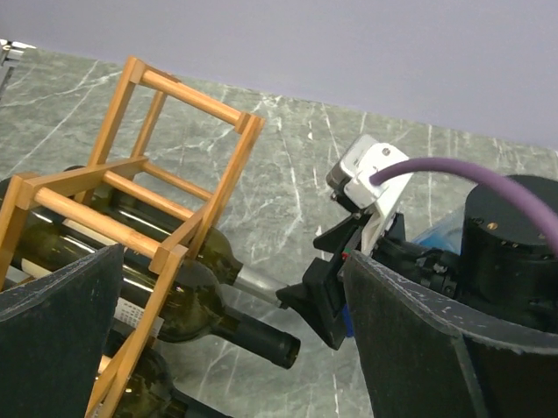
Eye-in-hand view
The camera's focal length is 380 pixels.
Would the light wooden wine rack at pixel <36, 190> survive a crop that discards the right half of the image?
Answer:
yes
In an upside-down mirrored copy of this picture, flipped only top to bottom, which half holds the light wooden wine rack at pixel <36, 190>: left or right?
Answer:
left
